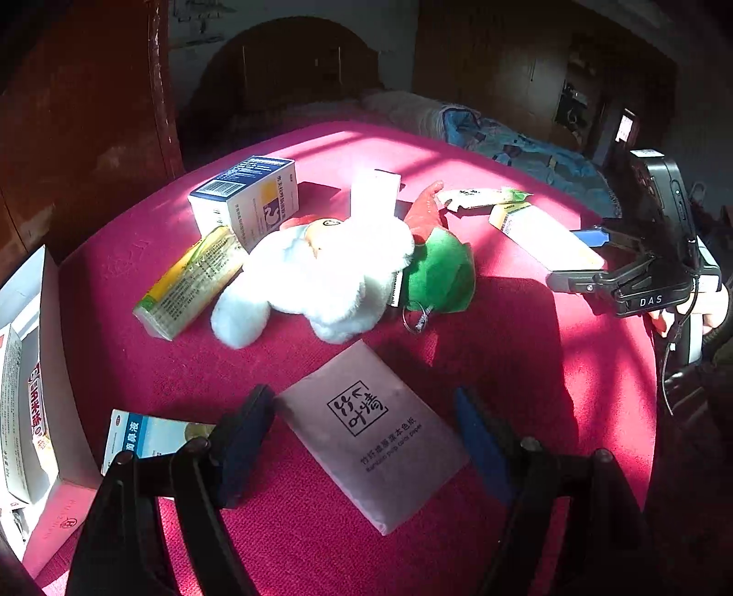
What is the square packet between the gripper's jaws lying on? The pink cloth
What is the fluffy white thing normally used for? Playing or cuddling
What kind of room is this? A bedroom
Along the viewing direction, how far away is the pink tissue pack seen at (374,433)? Reply in plain English. From the lens, the pink tissue pack seen at (374,433) is about 91 millimetres away.
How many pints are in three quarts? There are six pints in three quarts.
